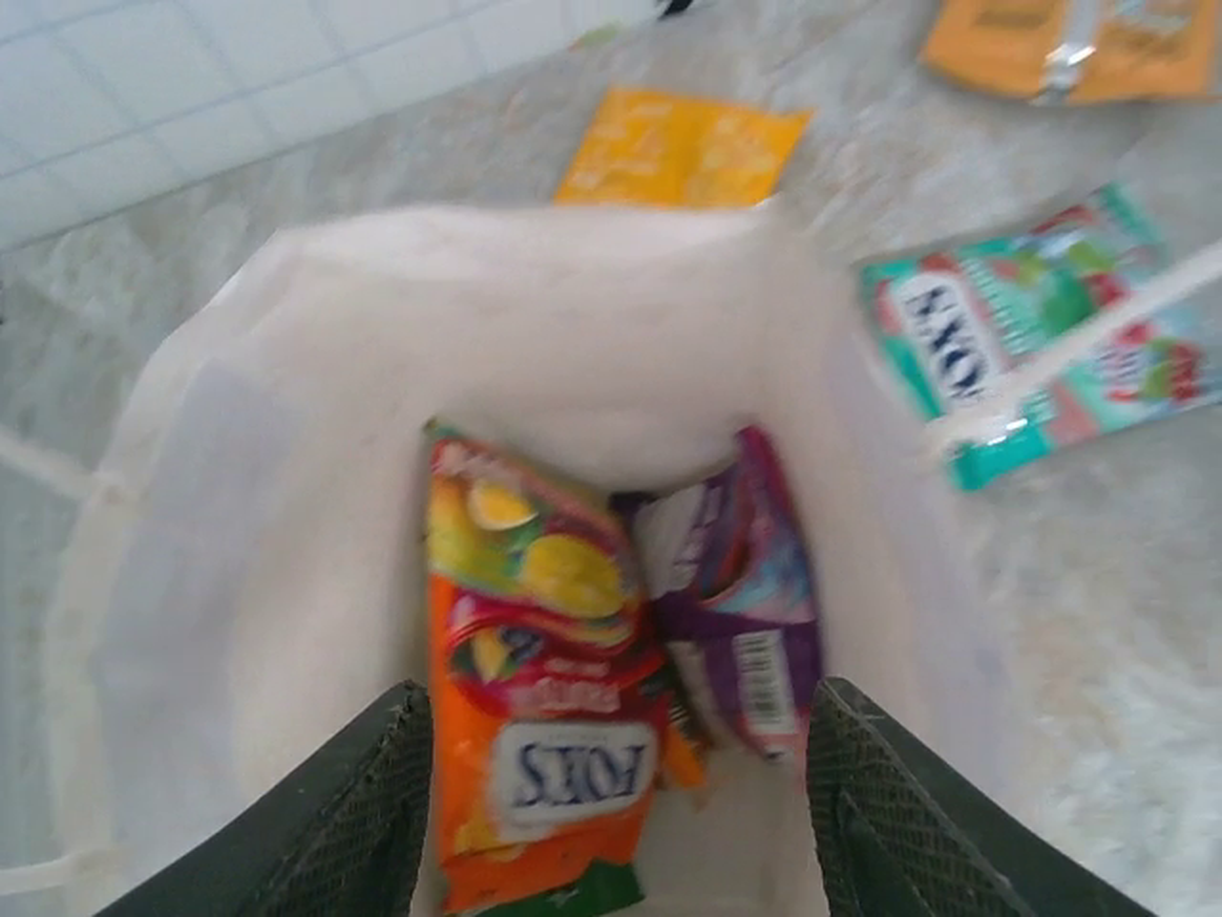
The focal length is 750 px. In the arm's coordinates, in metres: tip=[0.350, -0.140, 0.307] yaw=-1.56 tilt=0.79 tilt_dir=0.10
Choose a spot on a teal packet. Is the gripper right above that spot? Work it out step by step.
Teal packet: at (961, 310)
Spot straight below the gripper: (676, 703)
Error right in the image ≈ 0.156 m
Error up in the image ≈ 0.192 m
Image right, in the arm's axes = (cos(yaw), sin(yaw)) = (cos(-1.56), sin(-1.56)) = (0.011, -1.000)
Image up, in the arm's axes = (-sin(yaw), cos(yaw)) = (1.000, 0.011)
Move = error right × image right + error up × image up = 0.156 × (0.011, -1.000) + 0.192 × (1.000, 0.011) = (0.194, -0.154) m
New position = tip + move = (0.350, -0.140) + (0.194, -0.154) = (0.544, -0.294) m
Distance to move = √(0.194² + (-0.154)²) = 0.248 m
Lined up (within 0.02 m)? 0.248 ≥ 0.02, so no
